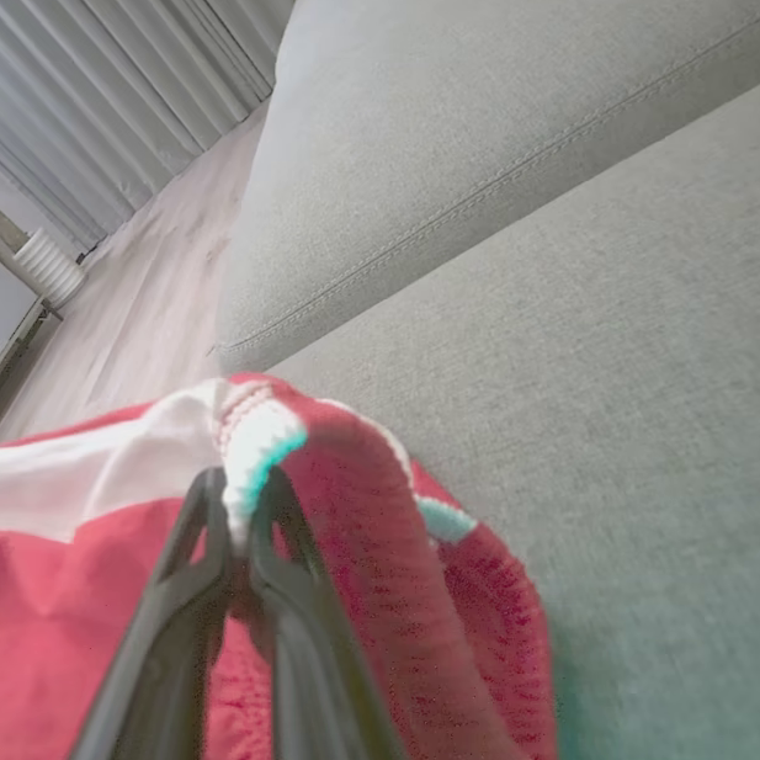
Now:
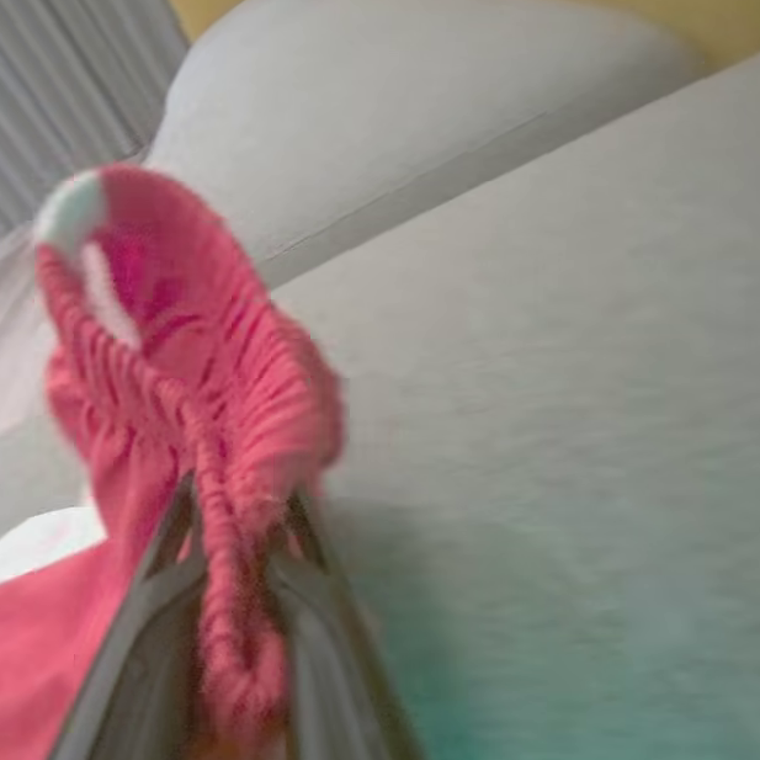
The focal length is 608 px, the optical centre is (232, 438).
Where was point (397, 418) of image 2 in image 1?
[590, 465]
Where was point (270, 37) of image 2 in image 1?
out of view
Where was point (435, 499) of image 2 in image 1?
[651, 579]
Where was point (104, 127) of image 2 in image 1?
[214, 97]
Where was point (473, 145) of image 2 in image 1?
[645, 83]
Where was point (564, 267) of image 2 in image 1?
out of view
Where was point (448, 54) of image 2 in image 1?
out of view
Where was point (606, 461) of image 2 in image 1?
out of view
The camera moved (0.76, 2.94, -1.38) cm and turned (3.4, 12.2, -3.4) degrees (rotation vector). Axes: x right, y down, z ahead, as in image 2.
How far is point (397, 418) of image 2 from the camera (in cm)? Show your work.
Match in image 1: (590, 465)
Lens distortion: small
Corrected for the turn = (590, 465) rotated by (-3.4, -12.2, 3.4) degrees = (431, 513)
Parallax in y = 513 - 418 = 95 px
Pixels from centre = 513 - 438 = 75 px
Depth = (focal length × move down - pixels from centre × move ahead) / parallax = (608 × 2.94 - 75 × (-1.38)) / 95 = (1787.52 - (-103.5)) / 95 = 1891.02 / 95 = 19.9 cm
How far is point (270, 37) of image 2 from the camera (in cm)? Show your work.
Match in image 1: out of view, so can't triangulate
Estimated depth ≈ 109.9 cm
